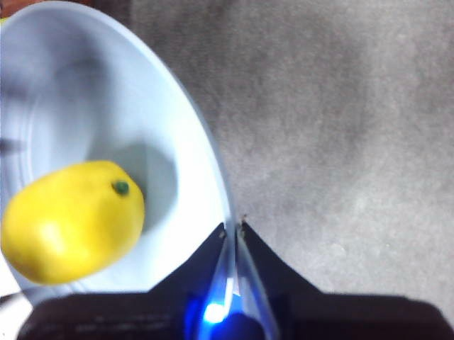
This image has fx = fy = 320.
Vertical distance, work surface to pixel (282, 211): 0.0 inches
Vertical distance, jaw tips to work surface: 4.1 inches
